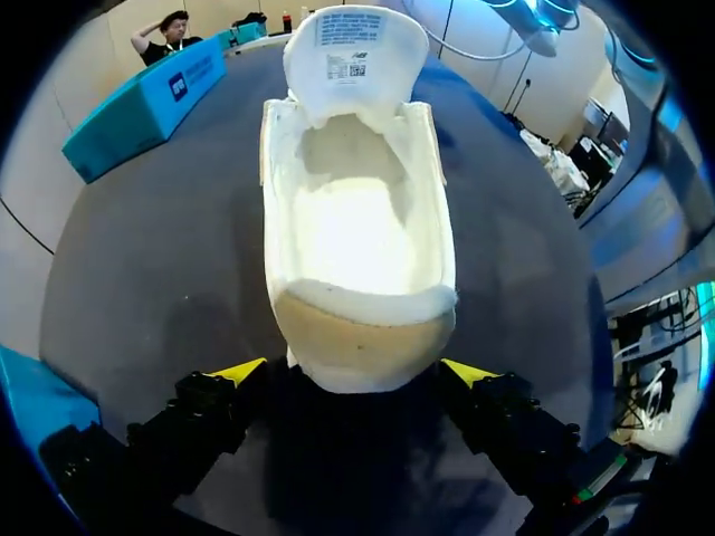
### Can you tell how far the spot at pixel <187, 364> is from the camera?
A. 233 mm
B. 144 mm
B

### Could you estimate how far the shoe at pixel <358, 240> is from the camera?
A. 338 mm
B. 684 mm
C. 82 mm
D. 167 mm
D

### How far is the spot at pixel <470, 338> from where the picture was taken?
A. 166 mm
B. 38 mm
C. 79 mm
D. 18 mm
A

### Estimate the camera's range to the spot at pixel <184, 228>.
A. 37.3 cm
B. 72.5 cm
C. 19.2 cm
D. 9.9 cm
C

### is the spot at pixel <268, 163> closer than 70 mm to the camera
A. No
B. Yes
A

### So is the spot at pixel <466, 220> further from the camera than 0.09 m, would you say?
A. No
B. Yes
B

